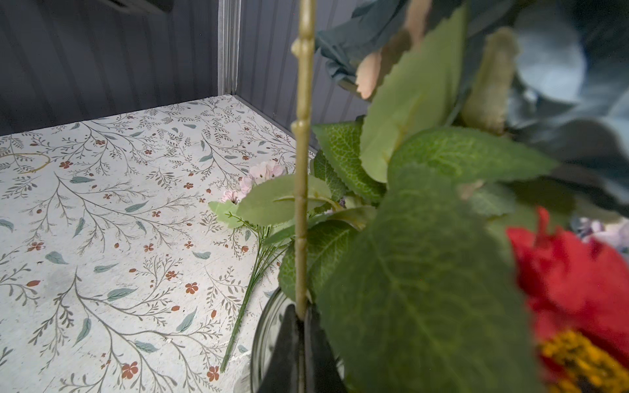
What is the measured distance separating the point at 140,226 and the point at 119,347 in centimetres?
16.4

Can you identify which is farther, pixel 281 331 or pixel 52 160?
pixel 52 160

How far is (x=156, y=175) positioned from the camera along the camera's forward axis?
0.43 meters

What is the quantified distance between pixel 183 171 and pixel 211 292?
0.25 metres

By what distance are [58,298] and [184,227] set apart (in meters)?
0.16

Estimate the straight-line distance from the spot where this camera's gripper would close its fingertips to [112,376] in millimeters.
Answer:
282

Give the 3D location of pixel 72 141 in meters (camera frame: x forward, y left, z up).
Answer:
(0.438, 0.459, 0.094)

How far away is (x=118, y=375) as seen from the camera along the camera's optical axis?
23.7cm

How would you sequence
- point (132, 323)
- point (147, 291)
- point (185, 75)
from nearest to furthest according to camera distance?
1. point (132, 323)
2. point (147, 291)
3. point (185, 75)

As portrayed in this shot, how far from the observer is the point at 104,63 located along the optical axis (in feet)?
1.66

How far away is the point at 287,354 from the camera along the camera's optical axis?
64 mm

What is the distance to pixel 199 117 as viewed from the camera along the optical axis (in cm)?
61.0

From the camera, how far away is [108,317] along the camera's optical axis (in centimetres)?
26.8

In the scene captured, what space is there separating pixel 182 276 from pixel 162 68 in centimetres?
55.6

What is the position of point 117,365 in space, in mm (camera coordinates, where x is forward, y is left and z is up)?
(242, 204, -180)

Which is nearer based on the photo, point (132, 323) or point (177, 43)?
point (132, 323)

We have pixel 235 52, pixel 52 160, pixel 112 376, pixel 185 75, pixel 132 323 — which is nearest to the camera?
pixel 112 376

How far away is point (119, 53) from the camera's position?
0.51 metres

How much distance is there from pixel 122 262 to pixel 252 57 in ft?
2.05

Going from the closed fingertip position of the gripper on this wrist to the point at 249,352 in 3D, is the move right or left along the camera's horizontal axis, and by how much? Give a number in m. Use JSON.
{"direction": "left", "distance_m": 0.067}

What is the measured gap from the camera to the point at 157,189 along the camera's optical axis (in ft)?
1.35

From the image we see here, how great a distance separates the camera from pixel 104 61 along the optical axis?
50.3 centimetres

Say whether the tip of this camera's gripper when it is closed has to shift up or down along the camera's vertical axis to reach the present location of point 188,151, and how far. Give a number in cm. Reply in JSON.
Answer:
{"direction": "up", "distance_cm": 13.7}

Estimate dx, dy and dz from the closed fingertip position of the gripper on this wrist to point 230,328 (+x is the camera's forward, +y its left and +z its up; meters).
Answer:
(0.198, 0.095, -0.120)

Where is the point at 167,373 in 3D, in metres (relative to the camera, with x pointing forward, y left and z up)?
(0.248, 0.152, -0.193)

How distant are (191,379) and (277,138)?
52.0 cm

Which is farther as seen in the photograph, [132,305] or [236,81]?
[236,81]
